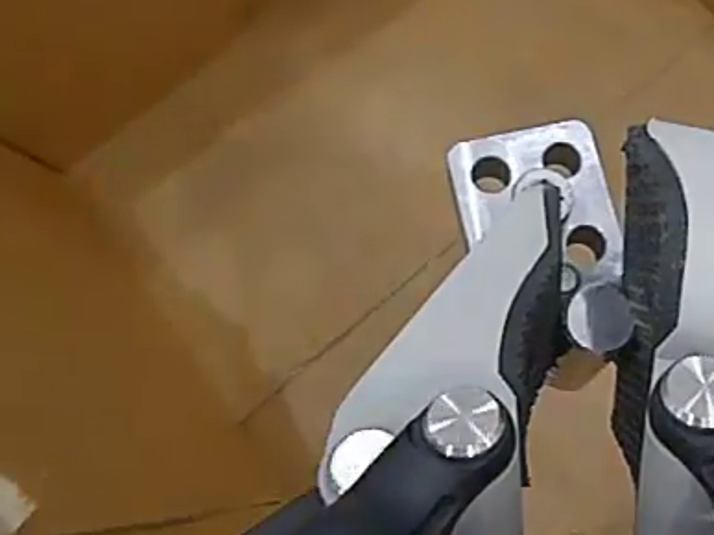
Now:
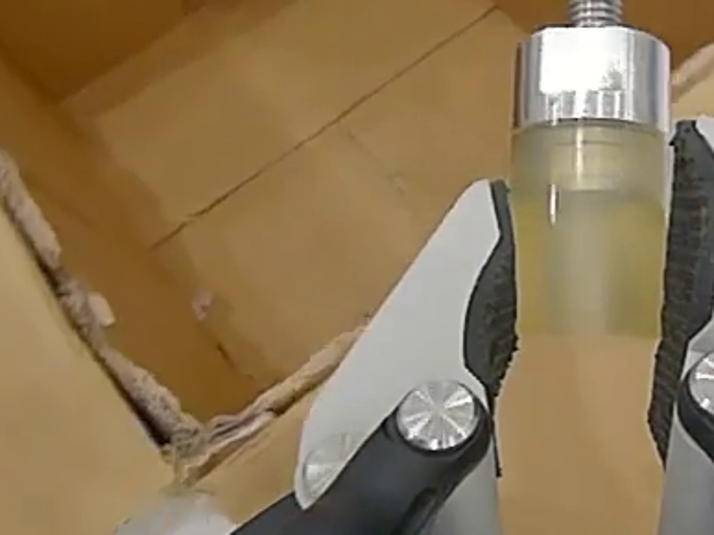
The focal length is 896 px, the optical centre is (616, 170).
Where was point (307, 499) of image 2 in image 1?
on the gripper
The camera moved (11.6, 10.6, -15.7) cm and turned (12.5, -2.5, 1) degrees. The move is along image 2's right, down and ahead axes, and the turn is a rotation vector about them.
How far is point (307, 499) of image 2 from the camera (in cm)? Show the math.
In image 1: it moves with the camera, so can't triangulate
Estimated depth ≈ 8.0 cm
